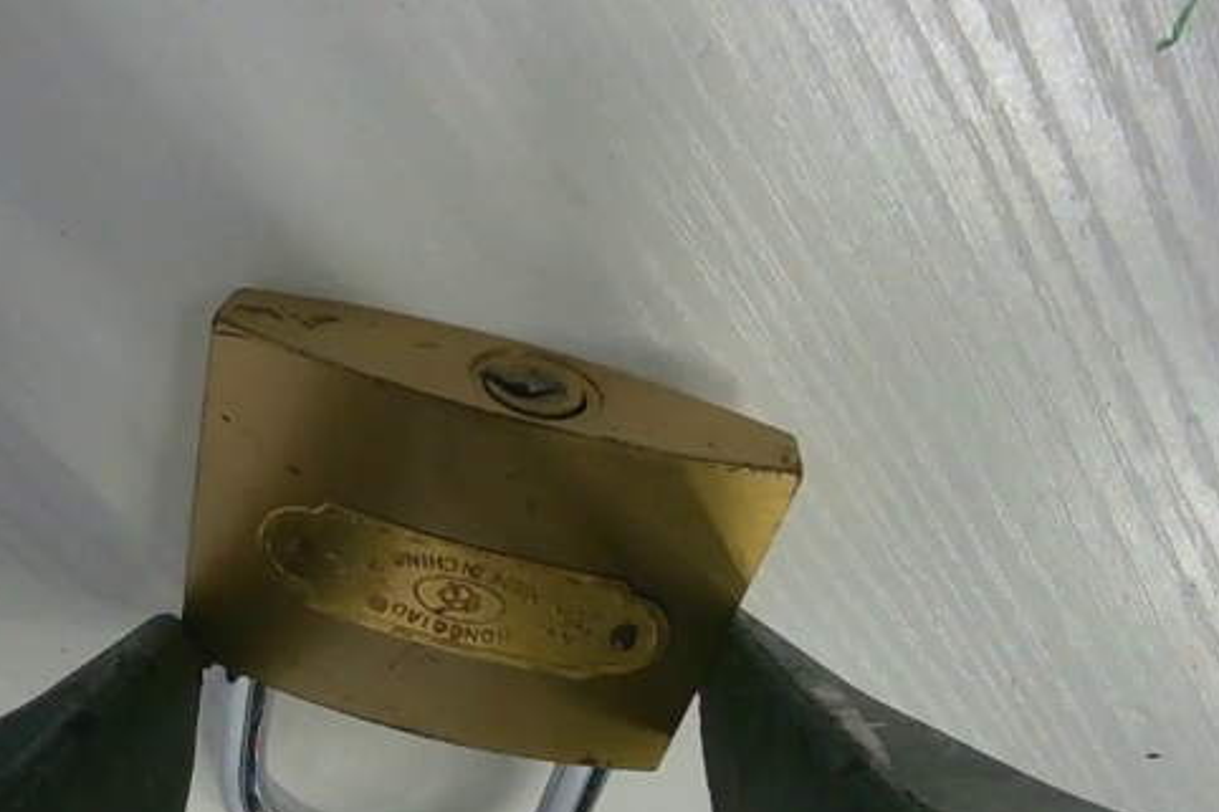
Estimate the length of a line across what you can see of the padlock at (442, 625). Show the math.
True span: about 6.4 cm
Endpoints: (191, 557), (694, 694)
Apparent span = sqrt((694 - 191)^2 + (694 - 557)^2) = 521 px
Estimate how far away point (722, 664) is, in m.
0.130
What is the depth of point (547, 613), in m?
0.128
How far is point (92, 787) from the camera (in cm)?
10.1
